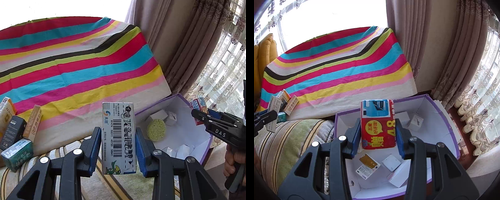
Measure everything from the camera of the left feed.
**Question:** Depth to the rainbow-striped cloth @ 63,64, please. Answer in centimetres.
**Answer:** 35.9 cm

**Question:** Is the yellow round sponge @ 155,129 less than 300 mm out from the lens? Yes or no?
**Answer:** no

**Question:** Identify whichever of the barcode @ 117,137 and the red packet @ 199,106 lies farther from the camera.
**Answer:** the red packet

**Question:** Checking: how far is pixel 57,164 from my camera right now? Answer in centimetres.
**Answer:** 6.1 cm

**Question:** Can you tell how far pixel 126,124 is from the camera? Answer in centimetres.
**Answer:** 10.8 cm

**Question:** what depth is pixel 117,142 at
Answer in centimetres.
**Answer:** 10.0 cm

